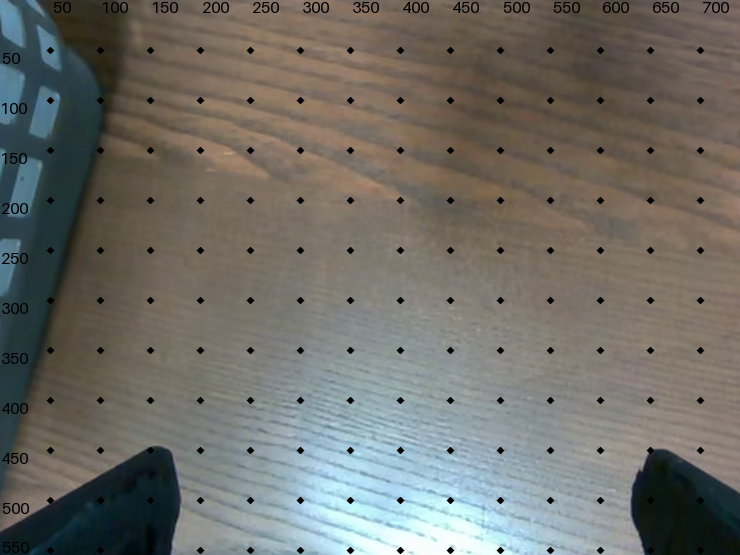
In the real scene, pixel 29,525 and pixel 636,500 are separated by 93 mm, point to point.
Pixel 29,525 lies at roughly 69 mm from the camera.
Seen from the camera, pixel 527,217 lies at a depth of 264 mm.
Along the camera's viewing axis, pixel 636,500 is 93 mm out.
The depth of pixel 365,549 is 275 mm.
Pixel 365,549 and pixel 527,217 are 185 mm apart.
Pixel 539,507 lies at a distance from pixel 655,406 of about 75 mm.
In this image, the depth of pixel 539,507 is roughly 260 mm.
